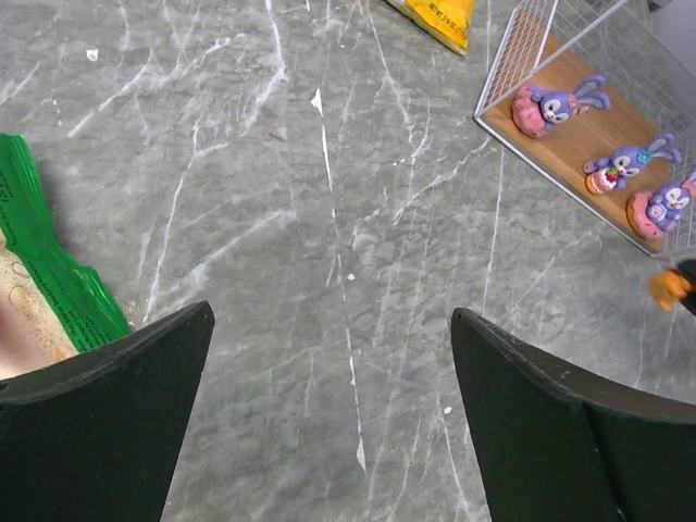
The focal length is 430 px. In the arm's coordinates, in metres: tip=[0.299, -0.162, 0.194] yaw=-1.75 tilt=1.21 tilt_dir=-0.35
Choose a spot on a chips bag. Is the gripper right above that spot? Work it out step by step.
Chips bag: pixel (59, 312)
Going straight down, the gripper lands at: (234, 353)
Offset right in the image ≈ -0.099 m
Offset up in the image ≈ 0.008 m
Image right, in the arm's axes = (cos(yaw), sin(yaw)) = (cos(-1.75), sin(-1.75)) = (-0.178, -0.984)
Image up, in the arm's axes = (-sin(yaw), cos(yaw)) = (0.984, -0.178)
Move = offset right × image right + offset up × image up = -0.099 × (-0.178, -0.984) + 0.008 × (0.984, -0.178) = (0.025, 0.096) m
Target = tip + move = (0.299, -0.162) + (0.025, 0.096) = (0.324, -0.066) m
Distance to move = √(0.025² + 0.096²) = 0.099 m
Lined up (within 0.02 m)? 0.099 ≥ 0.02, so no
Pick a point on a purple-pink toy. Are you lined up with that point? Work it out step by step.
Purple-pink toy: pixel (539, 109)
Going straight down, the gripper lands at: (234, 353)
Offset right in the image ≈ 0.277 m
Offset up in the image ≈ 0.259 m
Image right, in the arm's axes = (cos(yaw), sin(yaw)) = (cos(-1.75), sin(-1.75)) = (-0.178, -0.984)
Image up, in the arm's axes = (-sin(yaw), cos(yaw)) = (0.984, -0.178)
Move = offset right × image right + offset up × image up = 0.277 × (-0.178, -0.984) + 0.259 × (0.984, -0.178) = (0.206, -0.319) m
Target = tip + move = (0.299, -0.162) + (0.206, -0.319) = (0.505, -0.481) m
Distance to move = √(0.206² + (-0.319)²) = 0.380 m
Lined up (within 0.02 m)? 0.380 ≥ 0.02, so no
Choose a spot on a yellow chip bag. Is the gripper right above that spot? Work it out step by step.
Yellow chip bag: pixel (446, 19)
Going straight down, the gripper lands at: (234, 353)
Offset right in the image ≈ 0.180 m
Offset up in the image ≈ 0.352 m
Image right, in the arm's axes = (cos(yaw), sin(yaw)) = (cos(-1.75), sin(-1.75)) = (-0.178, -0.984)
Image up, in the arm's axes = (-sin(yaw), cos(yaw)) = (0.984, -0.178)
Move = offset right × image right + offset up × image up = 0.180 × (-0.178, -0.984) + 0.352 × (0.984, -0.178) = (0.314, -0.240) m
Target = tip + move = (0.299, -0.162) + (0.314, -0.240) = (0.613, -0.402) m
Distance to move = √(0.314² + (-0.240)²) = 0.395 m
Lined up (within 0.02 m)? 0.395 ≥ 0.02, so no
